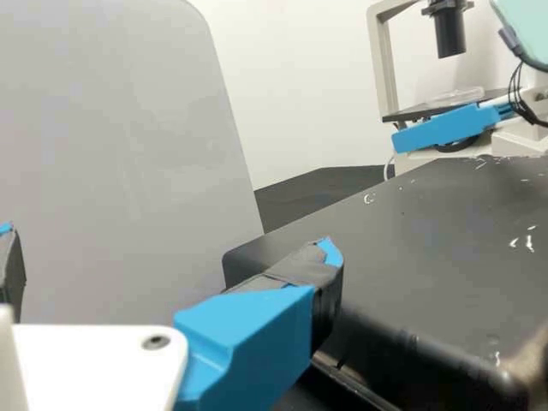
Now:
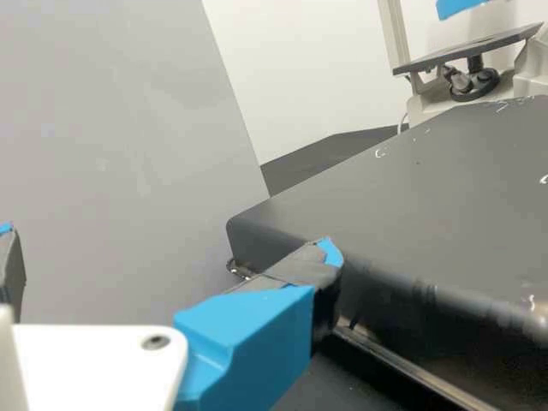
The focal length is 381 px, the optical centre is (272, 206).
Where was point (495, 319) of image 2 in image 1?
[466, 371]
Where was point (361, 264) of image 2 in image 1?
[352, 309]
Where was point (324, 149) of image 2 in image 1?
[313, 182]
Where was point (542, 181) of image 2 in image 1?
[512, 245]
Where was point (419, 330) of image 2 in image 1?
[400, 375]
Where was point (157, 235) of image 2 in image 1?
[156, 266]
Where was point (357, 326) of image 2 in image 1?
[344, 367]
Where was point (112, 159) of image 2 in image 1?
[122, 192]
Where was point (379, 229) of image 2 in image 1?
[368, 276]
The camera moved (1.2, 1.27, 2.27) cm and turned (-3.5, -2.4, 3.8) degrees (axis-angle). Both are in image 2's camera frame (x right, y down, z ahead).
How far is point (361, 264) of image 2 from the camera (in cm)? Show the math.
Same point in image 1: (352, 309)
Lens distortion: small
Without the rotation = (352, 309) rotated by (3.5, 2.4, -3.8) degrees = (373, 279)
Parallax in y = 279 - 264 = 15 px
Pixels from centre = 279 - 206 = 73 px
Depth = (focal length * move down - pixels from centre * move ahead) / parallax = (381 * 1.27 - 73 * 2.27) / 15 = (483.87 - 165.71) / 15 = 318.16 / 15 = 21.2 cm
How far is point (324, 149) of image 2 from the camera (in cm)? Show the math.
Same point in image 1: (313, 182)
Lens distortion: small
Without the rotation = (313, 182) rotated by (3.5, 2.4, -3.8) degrees = (327, 155)
Parallax in y = 155 - 149 = 6 px, too small to triangulate
Depth: about 103.5 cm
